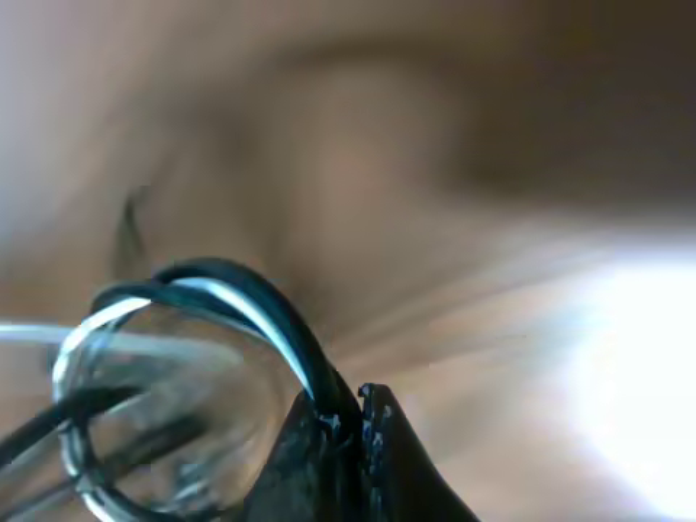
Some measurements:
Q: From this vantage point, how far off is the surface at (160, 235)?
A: Looks like 24.1 cm.
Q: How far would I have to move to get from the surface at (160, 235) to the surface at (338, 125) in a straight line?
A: Close to 13.0 cm.
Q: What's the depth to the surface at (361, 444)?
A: That's 7.5 cm.
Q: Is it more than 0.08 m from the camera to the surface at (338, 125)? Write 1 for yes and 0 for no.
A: 1
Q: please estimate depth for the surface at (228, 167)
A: It's 19.5 cm away.
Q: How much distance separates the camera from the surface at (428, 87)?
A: Its depth is about 13.6 cm.
